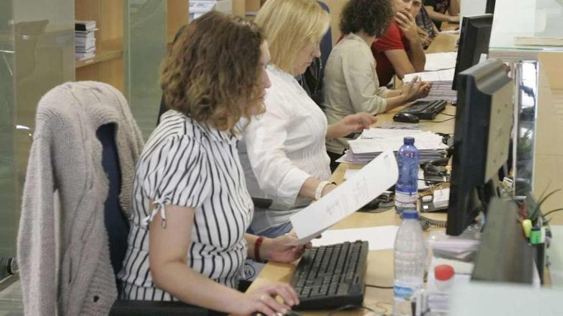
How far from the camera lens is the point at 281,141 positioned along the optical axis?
5523mm

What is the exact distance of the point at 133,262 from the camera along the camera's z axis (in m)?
4.00

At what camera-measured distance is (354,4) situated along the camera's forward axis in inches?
348

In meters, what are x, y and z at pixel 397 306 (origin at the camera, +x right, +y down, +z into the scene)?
(0.22, 0.28, 3.33)

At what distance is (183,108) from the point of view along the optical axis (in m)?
3.92

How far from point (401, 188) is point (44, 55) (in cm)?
222

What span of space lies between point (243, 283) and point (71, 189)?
105 cm

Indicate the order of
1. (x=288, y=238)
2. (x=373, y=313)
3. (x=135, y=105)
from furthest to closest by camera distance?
(x=135, y=105) → (x=288, y=238) → (x=373, y=313)

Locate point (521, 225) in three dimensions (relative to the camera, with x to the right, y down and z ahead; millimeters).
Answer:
(451, 126, 3326)

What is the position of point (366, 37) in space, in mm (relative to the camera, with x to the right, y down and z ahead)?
(425, -606, 8875)

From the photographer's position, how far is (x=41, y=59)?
22.5 feet

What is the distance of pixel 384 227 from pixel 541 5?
29.0 inches

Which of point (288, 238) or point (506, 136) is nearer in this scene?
point (506, 136)

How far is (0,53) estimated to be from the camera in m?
6.27

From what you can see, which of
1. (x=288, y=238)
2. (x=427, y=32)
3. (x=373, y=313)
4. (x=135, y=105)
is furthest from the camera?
(x=427, y=32)

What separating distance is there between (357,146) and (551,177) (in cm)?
243

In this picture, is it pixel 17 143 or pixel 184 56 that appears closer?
pixel 184 56

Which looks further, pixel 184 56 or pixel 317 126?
pixel 317 126

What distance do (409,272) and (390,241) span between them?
3.18ft

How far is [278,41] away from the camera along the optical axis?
580cm

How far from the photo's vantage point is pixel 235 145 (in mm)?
4230

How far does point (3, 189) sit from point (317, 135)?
1.31 metres

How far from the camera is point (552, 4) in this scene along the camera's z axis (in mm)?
4547
